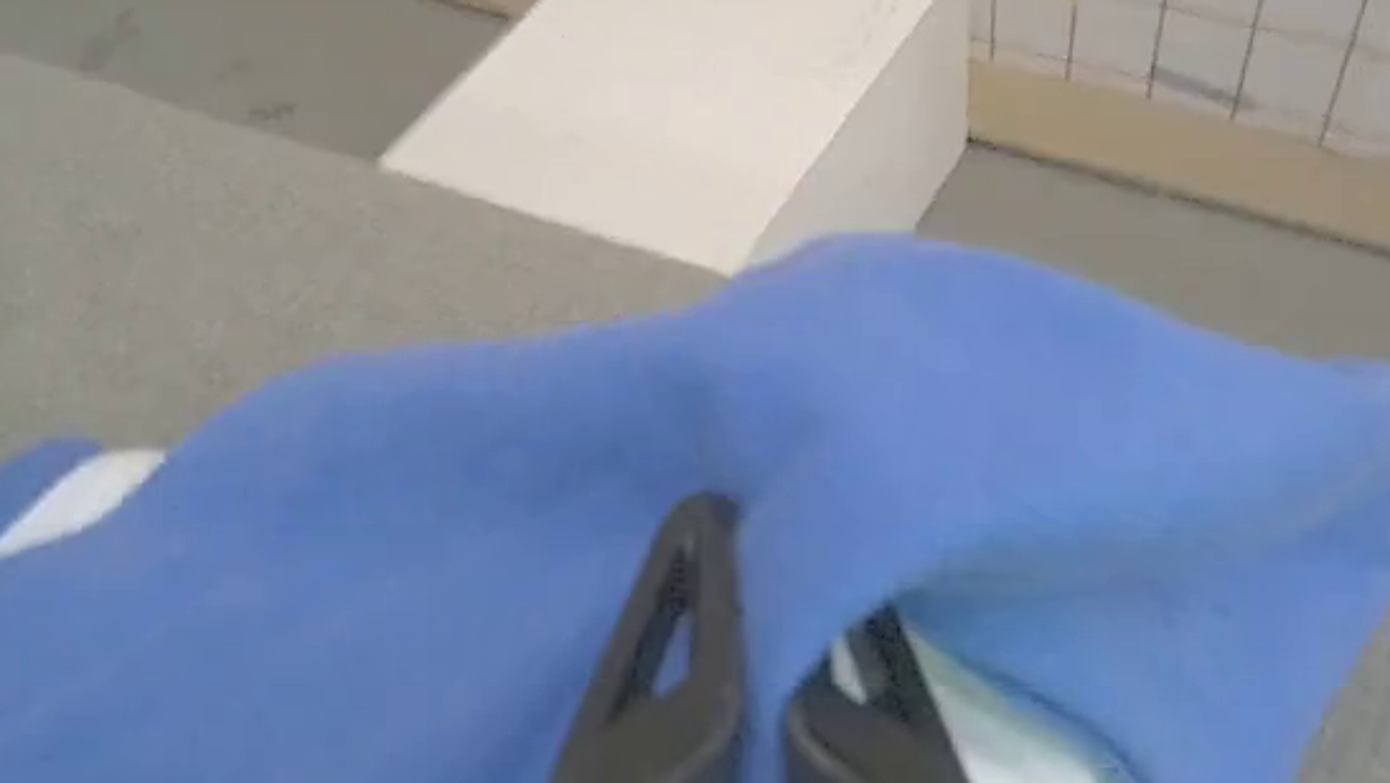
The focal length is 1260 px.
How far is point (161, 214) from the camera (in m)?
0.33
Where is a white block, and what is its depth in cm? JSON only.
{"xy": [717, 108], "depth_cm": 66.3}
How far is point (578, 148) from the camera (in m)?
0.66
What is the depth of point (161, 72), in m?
1.01
